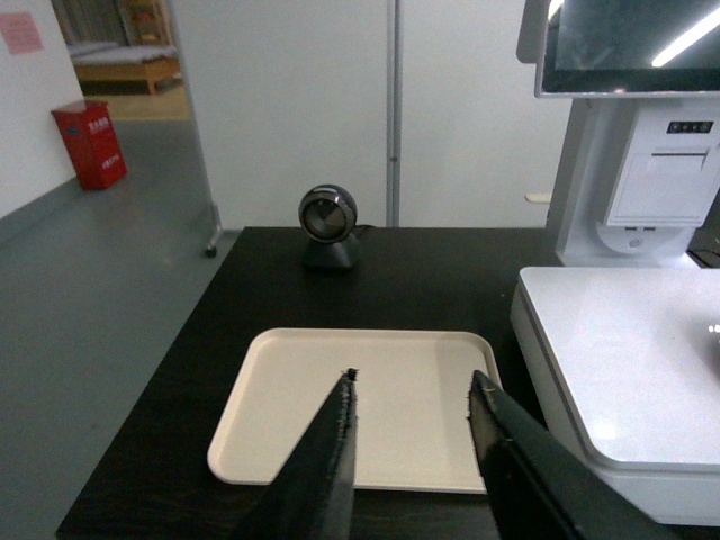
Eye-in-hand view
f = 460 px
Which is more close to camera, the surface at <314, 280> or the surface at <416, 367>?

the surface at <416, 367>

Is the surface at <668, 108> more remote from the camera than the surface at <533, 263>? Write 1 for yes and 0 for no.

0

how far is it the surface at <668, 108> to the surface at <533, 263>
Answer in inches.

approximately 11.7 in

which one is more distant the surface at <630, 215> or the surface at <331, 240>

the surface at <331, 240>

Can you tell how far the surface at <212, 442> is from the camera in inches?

approximately 18.4 in

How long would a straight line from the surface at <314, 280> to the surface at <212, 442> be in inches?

approximately 12.2 in

